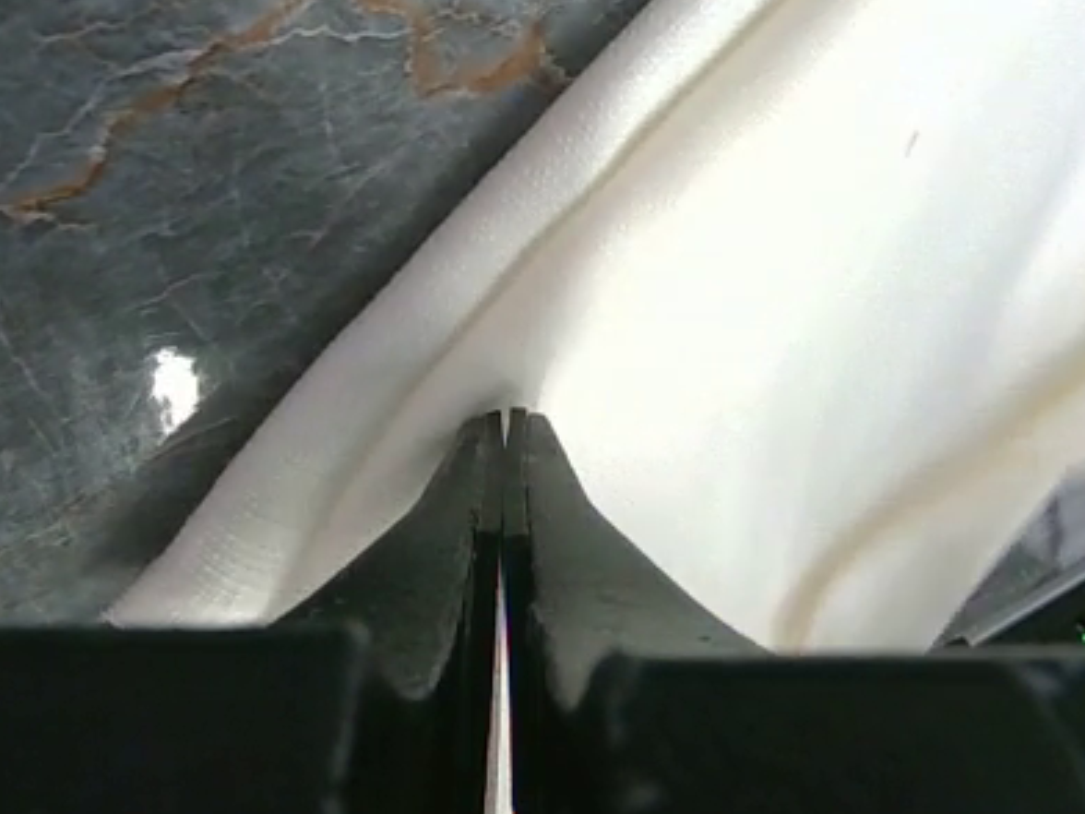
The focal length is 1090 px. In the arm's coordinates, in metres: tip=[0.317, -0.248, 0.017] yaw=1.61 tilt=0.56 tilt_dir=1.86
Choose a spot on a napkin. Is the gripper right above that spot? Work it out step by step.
Napkin: pixel (945, 137)
Going straight down, the gripper lands at: (481, 413)
Offset right in the picture: about 0.083 m
Offset up in the picture: about 0.019 m
Picture right, in the arm's axes = (cos(yaw), sin(yaw)) = (cos(1.61), sin(1.61)) = (-0.039, 0.999)
Picture up, in the arm's axes = (-sin(yaw), cos(yaw)) = (-0.999, -0.039)
Move = offset right * picture right + offset up * picture up = 0.083 * (-0.039, 0.999) + 0.019 * (-0.999, -0.039) = (-0.022, 0.082) m
Goal = tip + move = (0.317, -0.248) + (-0.022, 0.082) = (0.295, -0.166) m
Distance to move = sqrt((-0.022)^2 + 0.082^2) = 0.085 m
Lined up (within 0.02 m)? 0.085 >= 0.02, so no
